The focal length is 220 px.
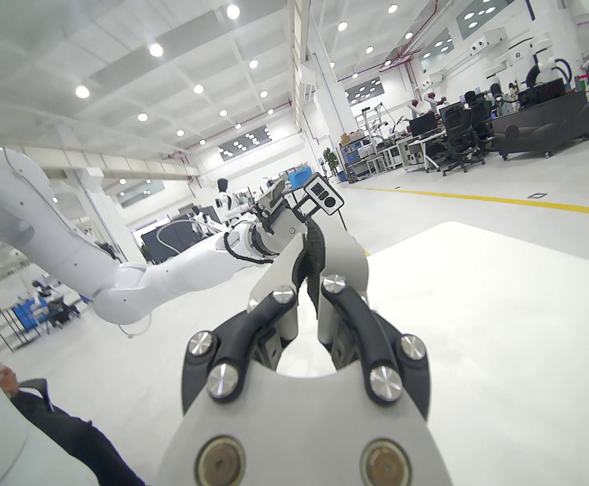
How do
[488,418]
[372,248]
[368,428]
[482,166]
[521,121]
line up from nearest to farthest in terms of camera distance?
[368,428], [488,418], [372,248], [521,121], [482,166]

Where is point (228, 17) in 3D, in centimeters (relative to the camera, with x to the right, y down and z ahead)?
(-99.9, -307.3, 295.8)

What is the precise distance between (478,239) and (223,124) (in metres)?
6.97

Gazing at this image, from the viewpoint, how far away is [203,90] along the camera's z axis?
14.633 feet

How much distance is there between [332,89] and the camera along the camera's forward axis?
4841 millimetres

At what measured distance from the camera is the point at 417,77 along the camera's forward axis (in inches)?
244.49

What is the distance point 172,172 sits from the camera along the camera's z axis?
243.96 inches

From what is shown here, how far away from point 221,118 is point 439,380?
22.096ft

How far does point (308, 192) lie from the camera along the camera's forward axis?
347 mm

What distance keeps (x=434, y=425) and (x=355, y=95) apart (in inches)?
292.89

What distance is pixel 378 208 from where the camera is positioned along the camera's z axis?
12.101ft

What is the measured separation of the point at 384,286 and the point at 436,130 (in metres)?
5.00

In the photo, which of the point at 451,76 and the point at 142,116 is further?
the point at 451,76

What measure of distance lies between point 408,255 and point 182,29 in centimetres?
412.8

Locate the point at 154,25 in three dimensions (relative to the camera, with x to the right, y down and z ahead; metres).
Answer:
(-1.874, -2.695, 2.608)

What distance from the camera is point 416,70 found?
615.3 centimetres

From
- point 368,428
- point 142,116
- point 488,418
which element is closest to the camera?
point 368,428

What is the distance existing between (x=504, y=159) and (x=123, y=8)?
542.3 centimetres

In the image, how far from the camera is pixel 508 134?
290.9cm

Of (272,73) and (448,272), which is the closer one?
(448,272)

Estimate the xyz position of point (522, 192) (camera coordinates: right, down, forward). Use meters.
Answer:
(2.235, -0.381, 2.057)

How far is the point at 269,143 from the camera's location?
645.3 centimetres

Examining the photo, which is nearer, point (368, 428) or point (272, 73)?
point (368, 428)
